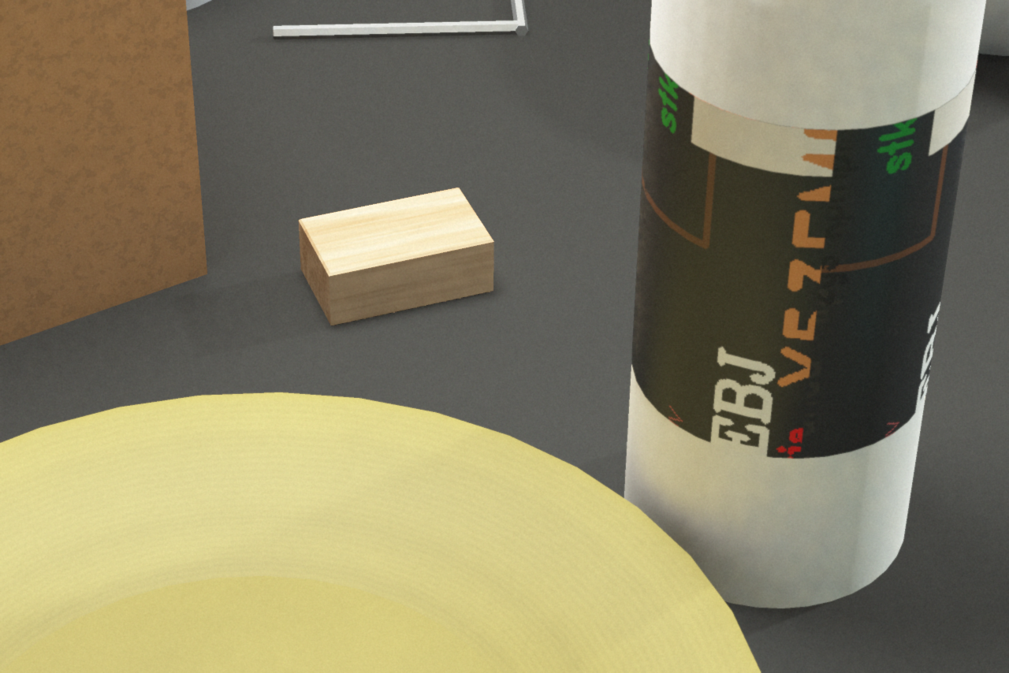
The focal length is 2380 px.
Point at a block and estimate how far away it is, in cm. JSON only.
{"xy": [396, 255], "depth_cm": 55.4}
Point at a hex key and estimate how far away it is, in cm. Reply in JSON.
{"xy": [409, 28], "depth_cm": 66.3}
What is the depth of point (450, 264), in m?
0.559
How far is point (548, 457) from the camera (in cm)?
49.3
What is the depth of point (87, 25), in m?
0.518
